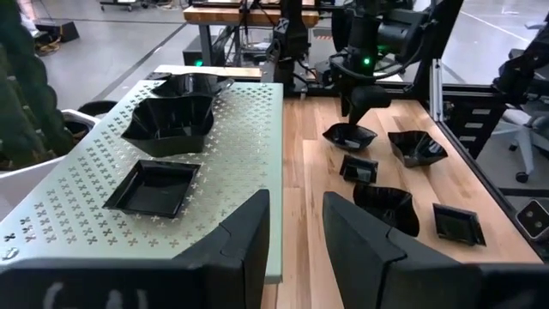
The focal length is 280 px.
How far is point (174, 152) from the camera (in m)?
0.31
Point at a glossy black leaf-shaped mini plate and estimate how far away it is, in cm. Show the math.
Pixel: (352, 137)
Endpoints: (328, 129), (369, 143)
Size in pixels = sqrt((369 - 328)^2 + (143 - 129)^2) = 43 px
Physical size: about 9.1 cm
Distance = focal length * physical size / size in pixels = 280 * 9.1 / 43 = 59.3 cm
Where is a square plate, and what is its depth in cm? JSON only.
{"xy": [151, 190], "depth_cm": 25.5}
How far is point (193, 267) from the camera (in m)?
0.03
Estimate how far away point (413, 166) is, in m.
0.52
